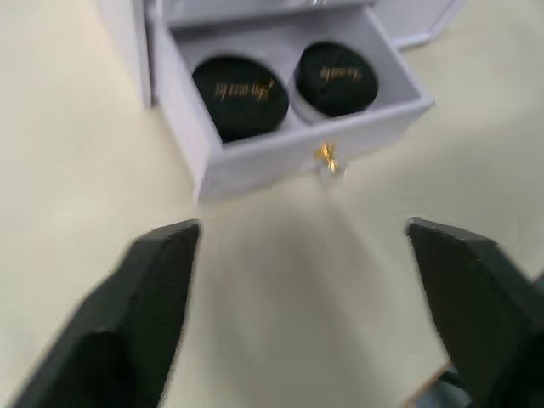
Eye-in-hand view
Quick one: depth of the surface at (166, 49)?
The camera is 0.159 m from the surface at (166, 49).

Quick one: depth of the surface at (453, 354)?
The camera is 0.076 m from the surface at (453, 354).

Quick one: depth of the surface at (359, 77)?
The camera is 0.210 m from the surface at (359, 77).

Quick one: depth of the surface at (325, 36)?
The camera is 0.239 m from the surface at (325, 36).

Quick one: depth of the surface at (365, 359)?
The camera is 0.184 m from the surface at (365, 359).

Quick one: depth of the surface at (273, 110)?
The camera is 0.184 m from the surface at (273, 110).

